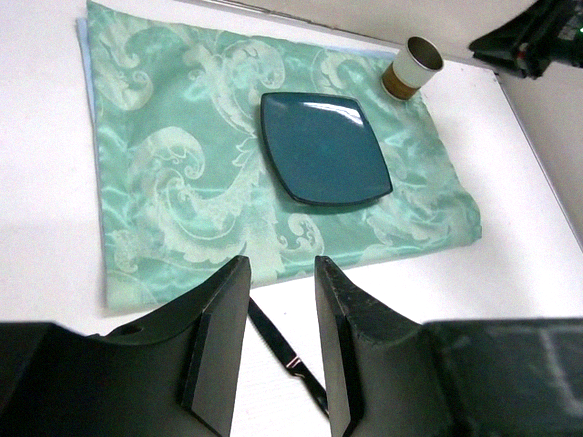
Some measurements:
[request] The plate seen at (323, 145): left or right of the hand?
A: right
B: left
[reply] A
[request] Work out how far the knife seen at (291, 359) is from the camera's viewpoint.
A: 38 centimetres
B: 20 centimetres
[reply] A
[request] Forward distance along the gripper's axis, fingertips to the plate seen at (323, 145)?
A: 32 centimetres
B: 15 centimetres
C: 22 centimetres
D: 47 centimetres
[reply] A
